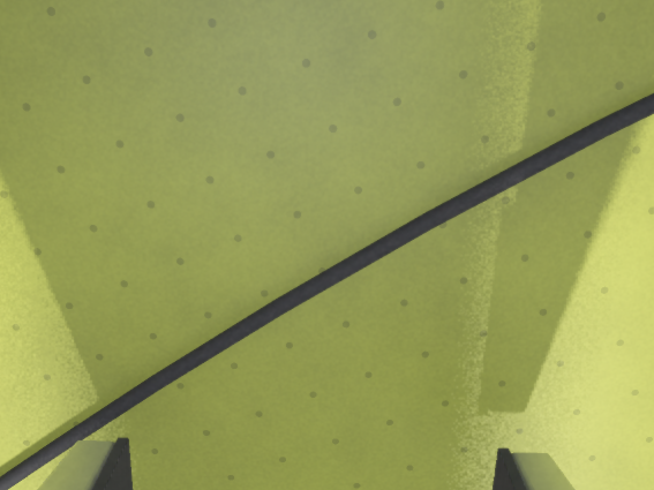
Camera-to-spot at pixel column 465, row 65 range?
Answer: 101 mm
Camera-to-spot at pixel column 559, row 449 range?
Answer: 124 mm
Camera-to-spot at pixel column 346, row 422 range?
Answer: 122 mm
Camera-to-spot at pixel column 53, row 1 range?
Answer: 98 mm
